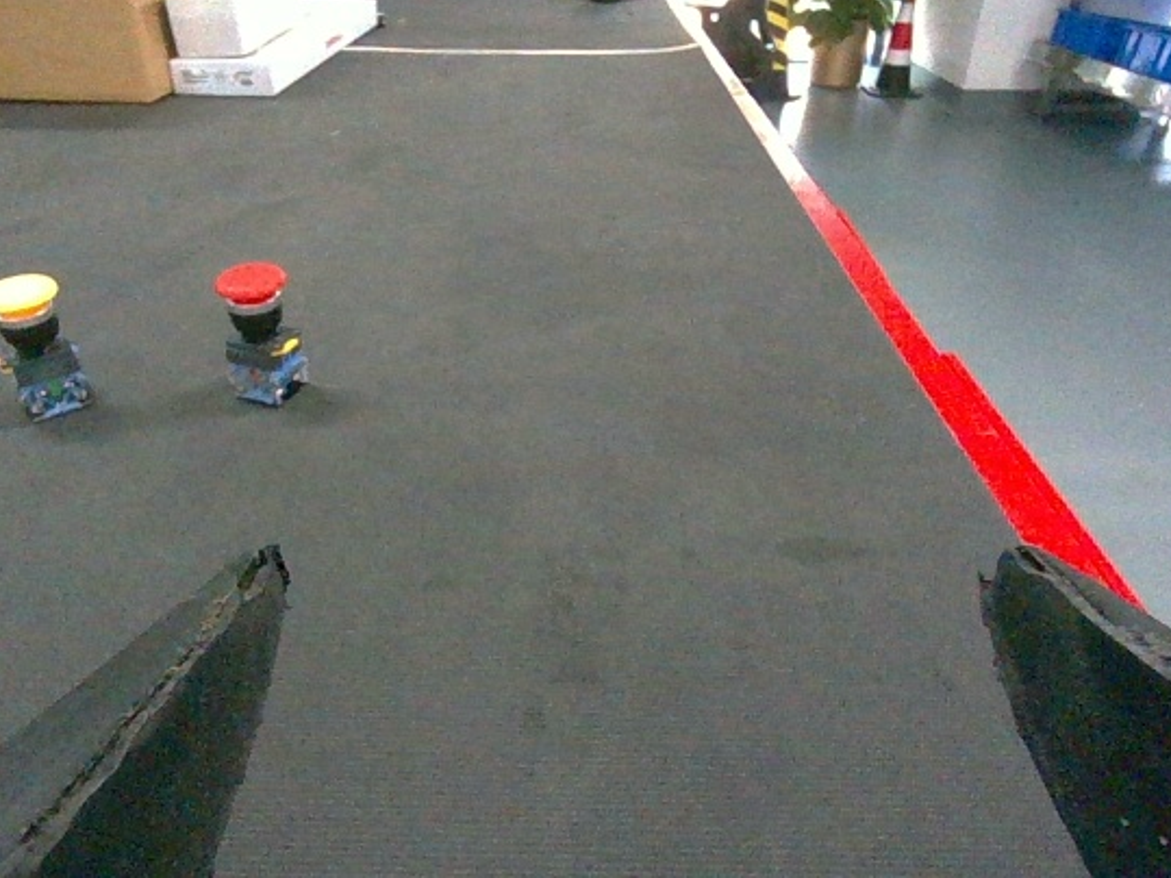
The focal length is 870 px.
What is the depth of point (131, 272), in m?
0.688
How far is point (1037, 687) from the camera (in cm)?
9.0
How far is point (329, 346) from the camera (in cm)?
58.0
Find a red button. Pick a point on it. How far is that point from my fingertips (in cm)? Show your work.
Where the fingertips would meet: at (628, 574), depth ≈ 10.1 cm
Red button: at (255, 281), depth ≈ 48.7 cm
Ahead = object depth - fingertip depth = 48.7 - 10.1 = 38.6 cm
Right of the fingertips ≈ -17.4 cm
Down from the fingertips ≈ -7.7 cm
Total distance = √(ahead² + right² + down²) = √(38.6² + (-17.4)² + (-7.7)²) = 43.0 cm
